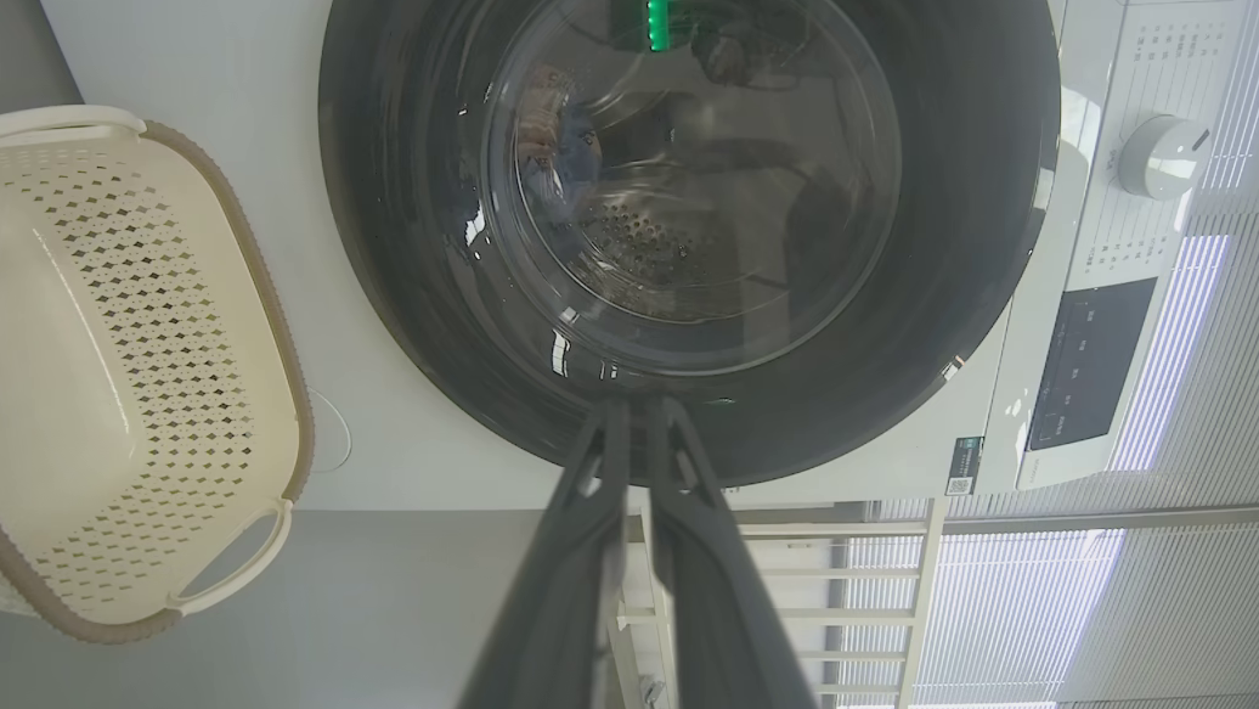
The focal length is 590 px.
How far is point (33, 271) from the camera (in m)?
0.409
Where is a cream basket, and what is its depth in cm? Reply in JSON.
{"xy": [95, 428], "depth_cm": 44.5}
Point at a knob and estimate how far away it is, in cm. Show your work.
Position in the image: (1164, 155)
Edge pixels: (1152, 197), (1176, 117)
Size in the image = sqrt((1176 - 1152)^2 + (197 - 117)^2) = 84 px
Actual size ≈ 5.3 cm
Depth = focal length * actual size / size in the image = 590 * 5.3 / 84 = 37.2 cm
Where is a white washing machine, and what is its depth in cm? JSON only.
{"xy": [597, 45], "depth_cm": 39.2}
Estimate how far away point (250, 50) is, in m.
0.395
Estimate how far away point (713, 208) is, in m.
0.449
